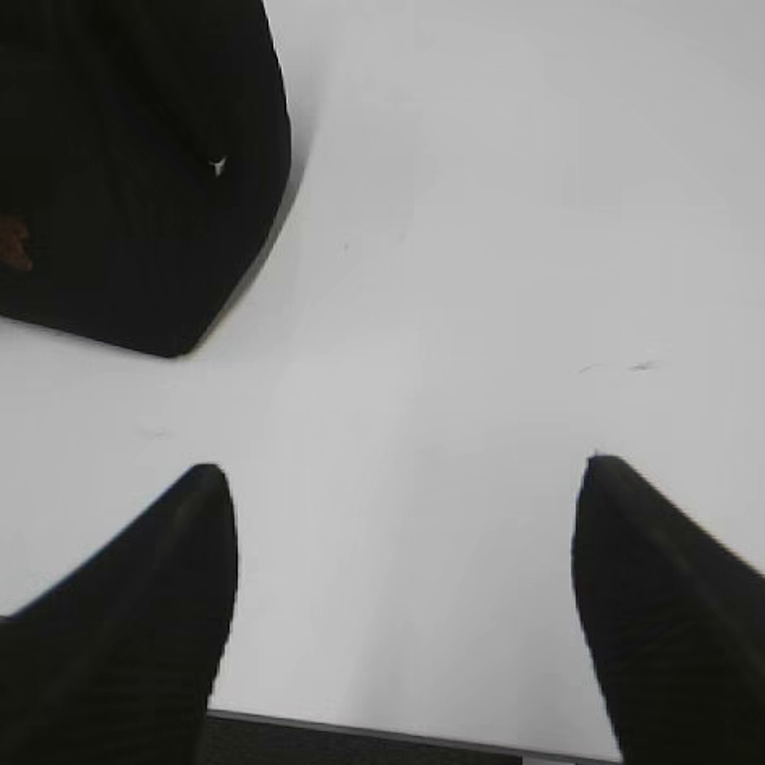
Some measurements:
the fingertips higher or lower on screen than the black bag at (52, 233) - Lower.
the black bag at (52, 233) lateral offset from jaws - Left by 14.7 centimetres.
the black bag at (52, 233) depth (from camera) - 33.9 centimetres.
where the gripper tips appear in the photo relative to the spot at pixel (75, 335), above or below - Below.
